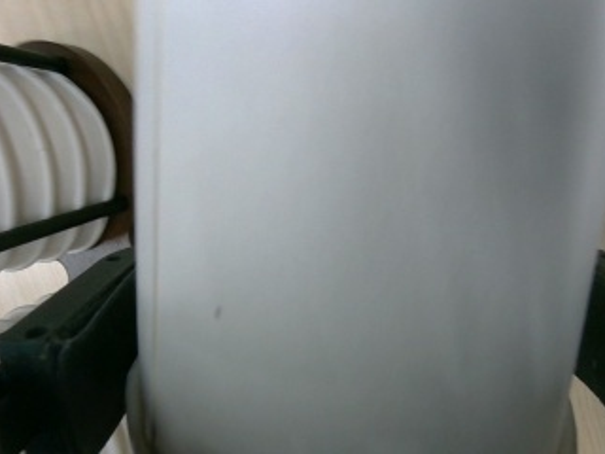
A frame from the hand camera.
Query: How do point x=29, y=146 and point x=131, y=178 compare, which is closer to the camera?
Result: point x=29, y=146
Query: From the camera's point of view, is point x=97, y=42 more than 100 mm away?
Result: yes
Query: What distance is point x=116, y=129 from the camera at (mm)?
Result: 177 mm
Query: Which of point x=103, y=40 and point x=29, y=241 is at the front, depth-wise?
Result: point x=29, y=241
Query: Report the depth value at point x=72, y=131. I need it in mm.
Result: 163 mm
Query: How much distance lies between point x=29, y=146 and point x=97, y=42, point to point (mm)?
Result: 63 mm
Query: I want to know how far point x=72, y=131 is from point x=103, y=40. I need it in mm.
Result: 48 mm
